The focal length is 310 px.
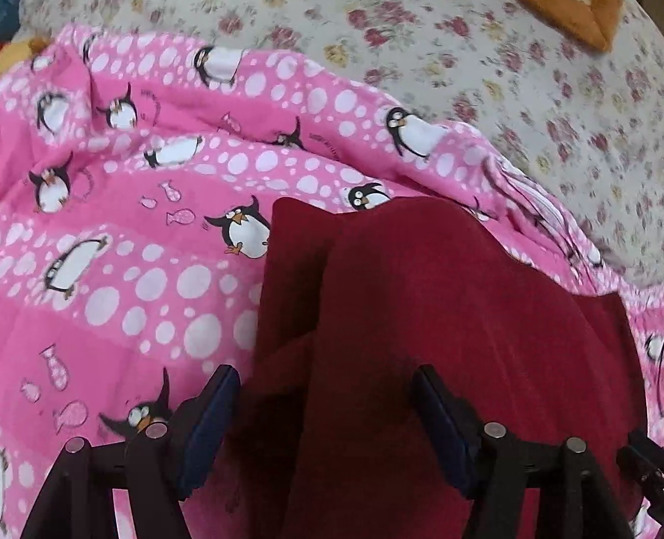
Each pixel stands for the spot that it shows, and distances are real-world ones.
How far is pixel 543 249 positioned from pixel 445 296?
0.866ft

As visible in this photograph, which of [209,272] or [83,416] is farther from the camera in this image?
[209,272]

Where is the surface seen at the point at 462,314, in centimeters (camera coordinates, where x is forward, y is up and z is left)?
(13.2, -2.0, -6.1)

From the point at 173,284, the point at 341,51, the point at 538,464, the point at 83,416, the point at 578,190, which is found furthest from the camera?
the point at 578,190

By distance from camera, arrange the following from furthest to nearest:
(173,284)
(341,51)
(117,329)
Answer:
(341,51)
(173,284)
(117,329)

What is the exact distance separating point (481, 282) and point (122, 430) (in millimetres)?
194

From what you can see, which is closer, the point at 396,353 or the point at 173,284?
the point at 396,353

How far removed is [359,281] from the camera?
0.124 meters

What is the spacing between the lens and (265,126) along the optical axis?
25.8cm

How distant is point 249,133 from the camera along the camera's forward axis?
0.262 metres

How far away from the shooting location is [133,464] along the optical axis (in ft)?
0.168

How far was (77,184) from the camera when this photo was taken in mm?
182

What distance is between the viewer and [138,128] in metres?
0.219

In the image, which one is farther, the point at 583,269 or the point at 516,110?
the point at 583,269

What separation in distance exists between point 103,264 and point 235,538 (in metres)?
0.158

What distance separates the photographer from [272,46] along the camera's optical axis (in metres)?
0.241

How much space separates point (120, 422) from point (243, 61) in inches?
11.34

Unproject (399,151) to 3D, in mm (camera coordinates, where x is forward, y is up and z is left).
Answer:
(247, 104, -59)

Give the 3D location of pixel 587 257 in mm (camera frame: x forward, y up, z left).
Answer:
(304, 23, -345)

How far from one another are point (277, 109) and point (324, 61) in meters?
0.071

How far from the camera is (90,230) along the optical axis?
0.155 metres

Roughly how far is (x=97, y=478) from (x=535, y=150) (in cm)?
42.3

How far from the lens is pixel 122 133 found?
0.202 metres
